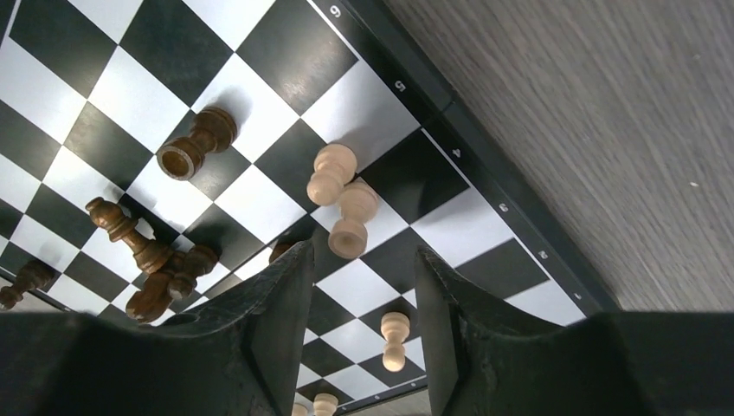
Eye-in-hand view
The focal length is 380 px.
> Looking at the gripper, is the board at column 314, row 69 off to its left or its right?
left
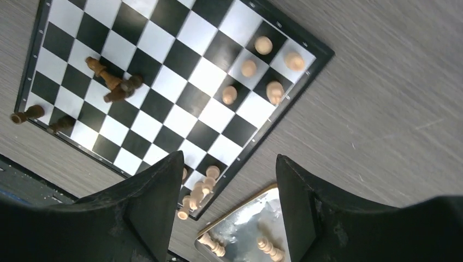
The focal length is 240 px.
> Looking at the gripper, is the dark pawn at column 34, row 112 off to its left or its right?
left
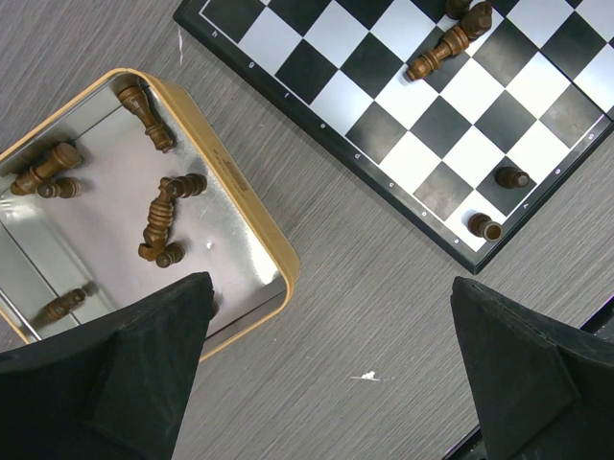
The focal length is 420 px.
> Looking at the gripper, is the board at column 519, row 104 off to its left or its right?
right
